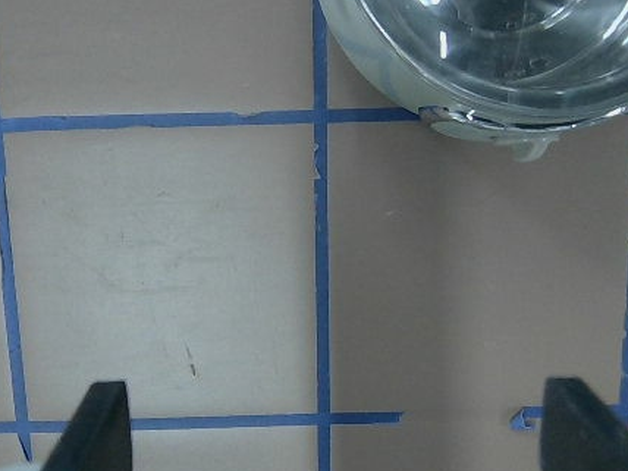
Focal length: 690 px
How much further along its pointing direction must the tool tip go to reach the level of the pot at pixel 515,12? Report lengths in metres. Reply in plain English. Measured along the approach axis, the fingertips are short of the pot at pixel 515,12 by 0.320 m.
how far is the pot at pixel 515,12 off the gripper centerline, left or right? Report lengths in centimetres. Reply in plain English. The lateral move that lines the hand up with the pot at pixel 515,12 is 13.1 cm to the right.
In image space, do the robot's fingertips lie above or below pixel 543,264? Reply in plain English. The robot's fingertips appear below pixel 543,264 in the camera image.
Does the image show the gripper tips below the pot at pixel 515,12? Yes.
